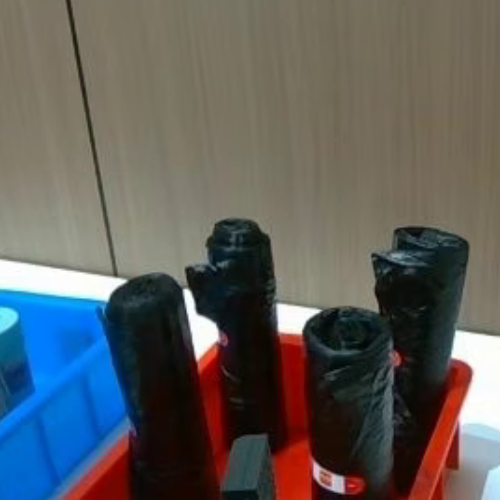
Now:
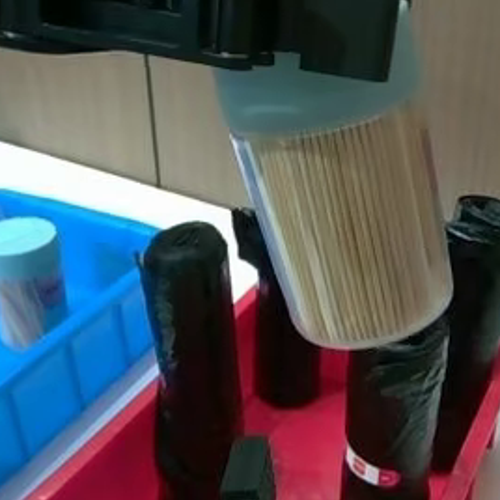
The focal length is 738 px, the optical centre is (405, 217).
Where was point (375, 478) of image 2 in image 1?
[342, 487]
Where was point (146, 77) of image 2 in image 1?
[95, 170]
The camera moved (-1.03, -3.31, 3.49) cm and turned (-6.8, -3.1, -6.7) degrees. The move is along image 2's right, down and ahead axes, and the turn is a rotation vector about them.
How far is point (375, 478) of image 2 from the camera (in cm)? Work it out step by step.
Match in image 1: (342, 487)
Lens distortion: small
Without the rotation = (342, 487) rotated by (6.8, 3.1, 6.7) degrees = (359, 384)
Shift in y = 384 - 478 = -94 px
Pixels from centre = 384 - 217 = 167 px
Depth = (focal length · move down - pixels from centre · move ahead) / shift = (738 · (-3.31) - 167 · 3.49) / (-94) = (-2442.78 - 582.83) / (-94) = -3025.61 / (-94) = 32.2 cm
